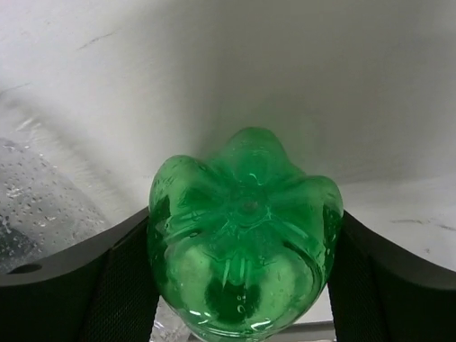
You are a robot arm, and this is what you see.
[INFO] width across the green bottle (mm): 62
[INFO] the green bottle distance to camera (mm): 99
